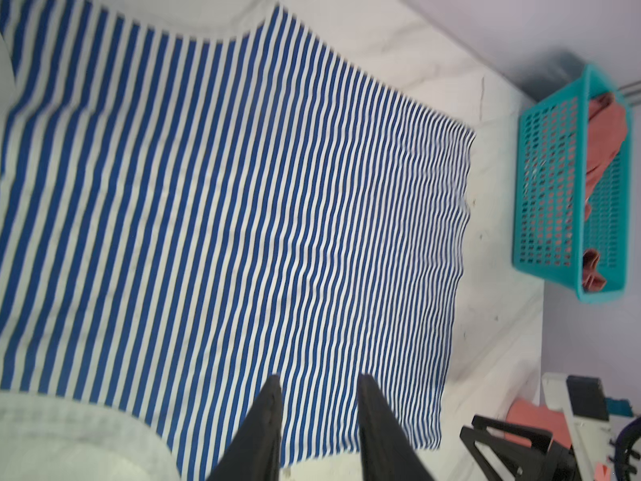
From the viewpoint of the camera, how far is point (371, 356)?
13.05 inches

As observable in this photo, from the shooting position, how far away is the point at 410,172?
0.362 m

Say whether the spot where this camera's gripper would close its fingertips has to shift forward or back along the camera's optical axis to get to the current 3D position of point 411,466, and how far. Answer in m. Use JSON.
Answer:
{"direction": "back", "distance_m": 0.036}

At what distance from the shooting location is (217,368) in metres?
0.242

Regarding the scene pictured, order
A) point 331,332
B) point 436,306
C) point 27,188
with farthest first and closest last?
point 436,306
point 331,332
point 27,188

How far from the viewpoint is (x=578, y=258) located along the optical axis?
1.305ft

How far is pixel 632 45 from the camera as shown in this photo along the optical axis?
424mm

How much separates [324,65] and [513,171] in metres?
0.416

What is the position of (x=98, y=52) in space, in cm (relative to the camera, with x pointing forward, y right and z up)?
(19.6, -16.1, 12.8)

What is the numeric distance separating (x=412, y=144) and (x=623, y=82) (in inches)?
20.10

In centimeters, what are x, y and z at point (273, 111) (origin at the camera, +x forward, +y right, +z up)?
(26.1, -4.6, 11.7)

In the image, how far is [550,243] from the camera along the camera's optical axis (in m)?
0.442

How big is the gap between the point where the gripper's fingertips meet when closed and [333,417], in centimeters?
25.1

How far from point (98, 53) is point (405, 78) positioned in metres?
0.324

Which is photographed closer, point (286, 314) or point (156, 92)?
point (156, 92)

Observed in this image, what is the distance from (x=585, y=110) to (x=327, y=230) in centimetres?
44.2

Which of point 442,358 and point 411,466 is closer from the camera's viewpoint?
point 411,466

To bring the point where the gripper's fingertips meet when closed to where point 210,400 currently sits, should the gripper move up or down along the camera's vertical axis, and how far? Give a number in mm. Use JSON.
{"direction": "down", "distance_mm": 81}

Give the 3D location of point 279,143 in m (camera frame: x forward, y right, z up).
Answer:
(0.264, -0.040, 0.089)

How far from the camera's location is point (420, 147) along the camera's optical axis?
0.370 meters

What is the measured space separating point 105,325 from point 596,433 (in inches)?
16.82

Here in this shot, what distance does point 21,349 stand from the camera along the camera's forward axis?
0.589ft

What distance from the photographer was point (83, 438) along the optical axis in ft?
0.645

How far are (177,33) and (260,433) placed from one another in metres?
0.274

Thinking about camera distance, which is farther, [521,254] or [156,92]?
[521,254]

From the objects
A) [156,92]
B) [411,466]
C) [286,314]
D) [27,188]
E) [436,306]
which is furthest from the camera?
[436,306]

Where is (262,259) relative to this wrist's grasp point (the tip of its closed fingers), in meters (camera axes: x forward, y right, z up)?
(0.165, -0.056, 0.033)
